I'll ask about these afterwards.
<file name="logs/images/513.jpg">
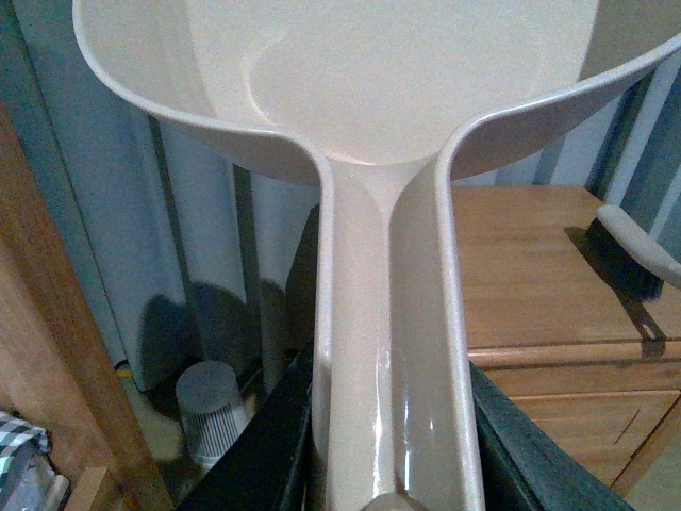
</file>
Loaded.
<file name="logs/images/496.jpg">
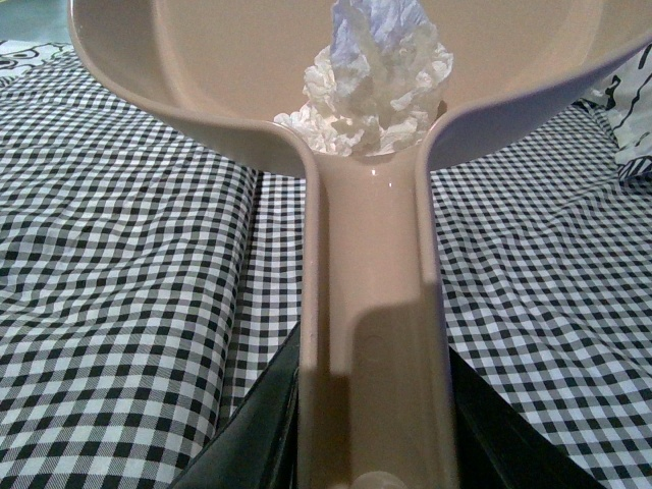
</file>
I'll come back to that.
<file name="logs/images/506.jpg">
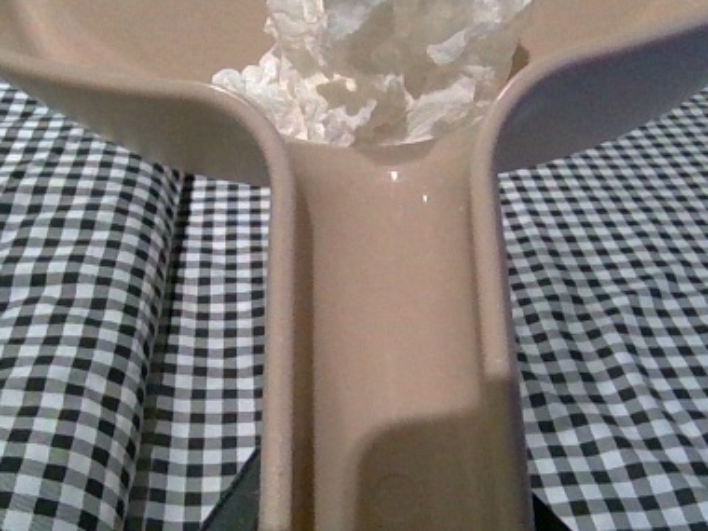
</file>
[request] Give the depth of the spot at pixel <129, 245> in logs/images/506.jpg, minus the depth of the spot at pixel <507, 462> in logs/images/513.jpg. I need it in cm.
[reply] 44.8
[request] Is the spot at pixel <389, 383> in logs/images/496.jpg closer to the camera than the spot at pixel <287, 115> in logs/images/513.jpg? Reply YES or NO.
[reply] YES
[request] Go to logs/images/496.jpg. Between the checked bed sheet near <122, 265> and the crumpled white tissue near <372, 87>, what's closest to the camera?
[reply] crumpled white tissue
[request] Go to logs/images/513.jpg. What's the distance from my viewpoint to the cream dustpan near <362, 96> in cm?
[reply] 17.6
